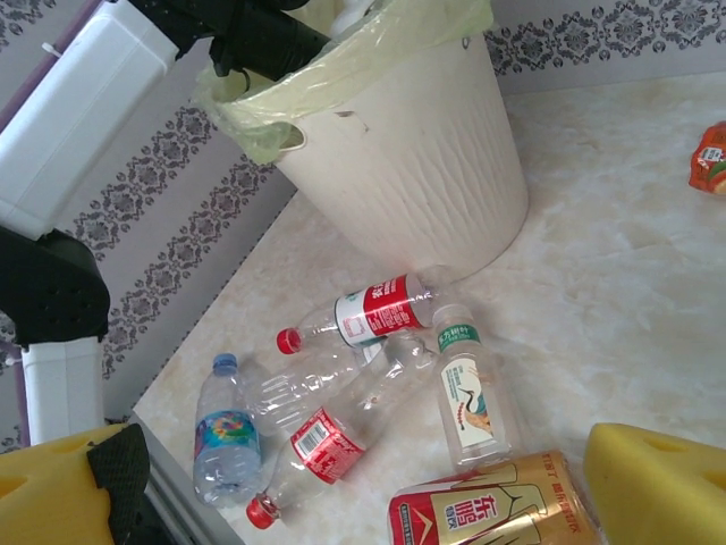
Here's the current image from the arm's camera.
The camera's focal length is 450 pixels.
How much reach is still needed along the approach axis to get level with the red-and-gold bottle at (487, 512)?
0.135 meters
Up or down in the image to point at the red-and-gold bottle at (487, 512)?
Down
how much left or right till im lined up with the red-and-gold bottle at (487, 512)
0.085 meters right
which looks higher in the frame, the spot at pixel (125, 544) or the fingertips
The fingertips
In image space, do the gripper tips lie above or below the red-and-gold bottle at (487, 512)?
Above
